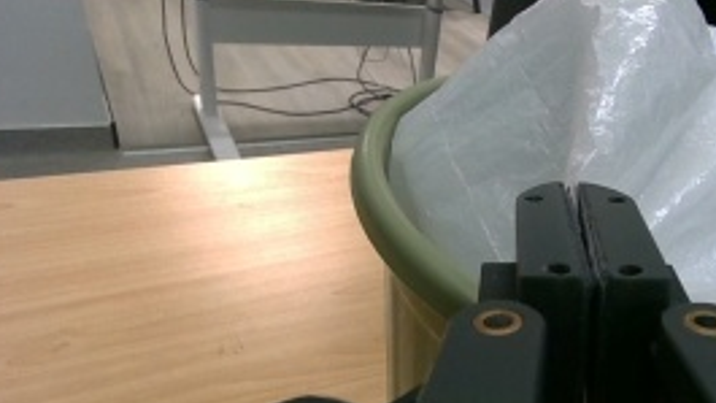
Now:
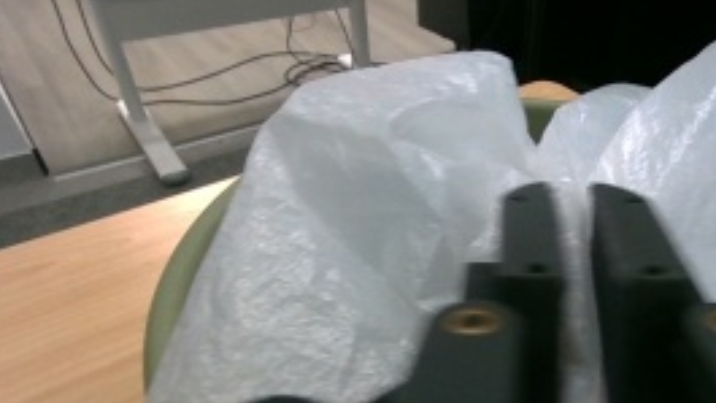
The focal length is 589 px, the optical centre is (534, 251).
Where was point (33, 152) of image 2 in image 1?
[111, 126]
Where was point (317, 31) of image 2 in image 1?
[387, 65]
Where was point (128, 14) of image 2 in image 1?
[224, 20]
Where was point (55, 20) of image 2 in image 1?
[153, 17]
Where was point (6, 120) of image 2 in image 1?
[95, 92]
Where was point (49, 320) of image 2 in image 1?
[150, 234]
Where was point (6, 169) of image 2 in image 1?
[83, 136]
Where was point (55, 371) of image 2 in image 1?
[151, 275]
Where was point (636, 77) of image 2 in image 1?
hidden
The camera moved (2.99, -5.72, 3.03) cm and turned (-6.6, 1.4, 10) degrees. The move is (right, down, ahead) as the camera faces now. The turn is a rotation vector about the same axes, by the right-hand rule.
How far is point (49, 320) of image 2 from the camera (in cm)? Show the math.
Same point in image 1: (150, 234)
Lens distortion: small
With the camera's turn undone = (150, 234) rotated by (6.6, -1.4, -10) degrees = (125, 235)
Parallax in y = 235 − 320 = -85 px
Pixels from centre = 235 − 251 = -16 px
Depth = (focal length × move down − pixels from centre × move ahead) / parallax = (589 × (-5.72) − (-16) × 3.03) / (-85) = (-3369.08 − (-48.48)) / (-85) = -3320.6 / (-85) = 39.1 cm
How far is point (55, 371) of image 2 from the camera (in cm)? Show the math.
Same point in image 1: (151, 275)
Lens distortion: small
With the camera's turn undone = (151, 275) rotated by (6.6, -1.4, -10) degrees = (136, 276)
Parallax in y = 276 − 371 = -95 px
Pixels from centre = 276 − 251 = 25 px
Depth = (focal length × move down − pixels from centre × move ahead) / parallax = (589 × (-5.72) − 25 × 3.03) / (-95) = (-3369.08 − 75.75) / (-95) = -3444.83 / (-95) = 36.3 cm
